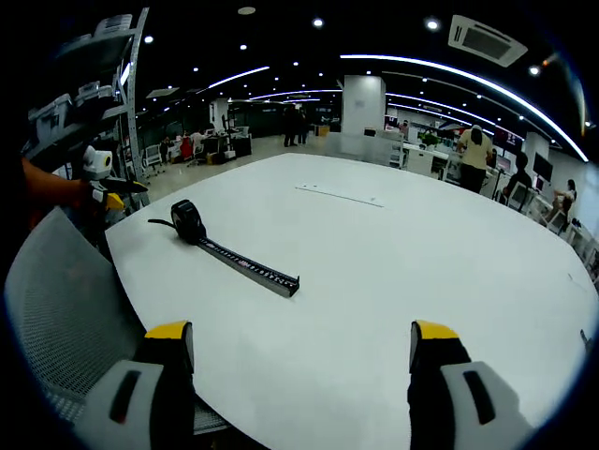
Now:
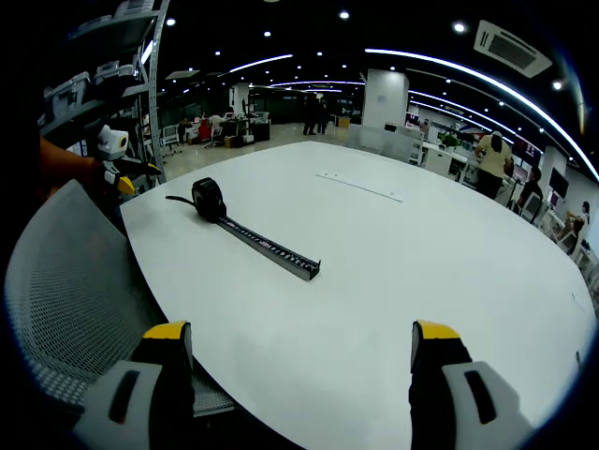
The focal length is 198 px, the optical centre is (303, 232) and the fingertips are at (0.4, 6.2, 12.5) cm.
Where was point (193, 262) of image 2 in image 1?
[176, 285]
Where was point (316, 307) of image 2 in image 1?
[298, 324]
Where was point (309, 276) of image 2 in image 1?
[289, 293]
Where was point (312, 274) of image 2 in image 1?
[291, 290]
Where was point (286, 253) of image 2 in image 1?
[265, 271]
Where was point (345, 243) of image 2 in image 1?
[326, 255]
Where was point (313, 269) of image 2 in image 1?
[292, 286]
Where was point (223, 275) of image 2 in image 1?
[205, 297]
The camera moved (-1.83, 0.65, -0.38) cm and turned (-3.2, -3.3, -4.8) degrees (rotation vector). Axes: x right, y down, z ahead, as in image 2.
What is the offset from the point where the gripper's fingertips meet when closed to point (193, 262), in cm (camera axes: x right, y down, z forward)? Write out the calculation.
Same point in image 1: (176, 285)
Lens distortion: too large to triangulate
Depth by eye ≈ 29.8 cm
Right of the camera ≈ -18.7 cm
Down from the camera ≈ 5.1 cm
From the fingertips = (right, down, depth) - fingertips = (-18.7, 5.1, 29.8) - (0.4, 6.2, 12.5) = (-19.1, -1.1, 17.3) cm
Between the fingers? no
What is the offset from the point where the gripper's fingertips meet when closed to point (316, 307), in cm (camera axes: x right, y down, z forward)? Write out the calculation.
Same point in image 1: (298, 324)
Lens distortion: too large to triangulate
Depth by eye ≈ 24.7 cm
Right of the camera ≈ 1.8 cm
Down from the camera ≈ 10.0 cm
From the fingertips = (right, down, depth) - fingertips = (1.8, 10.0, 24.7) - (0.4, 6.2, 12.5) = (1.4, 3.8, 12.2) cm
Between the fingers? no
